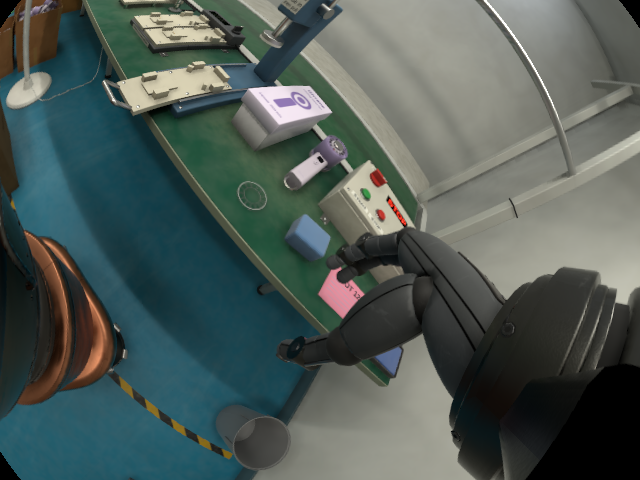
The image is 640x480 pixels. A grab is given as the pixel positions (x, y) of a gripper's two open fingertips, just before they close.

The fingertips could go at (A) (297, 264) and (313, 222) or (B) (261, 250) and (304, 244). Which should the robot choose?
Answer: A

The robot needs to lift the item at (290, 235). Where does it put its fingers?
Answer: [[283, 223], [321, 260]]

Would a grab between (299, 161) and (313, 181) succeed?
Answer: Yes

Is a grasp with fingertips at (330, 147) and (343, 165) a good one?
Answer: No

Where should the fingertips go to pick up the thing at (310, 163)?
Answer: [[299, 158], [316, 180]]

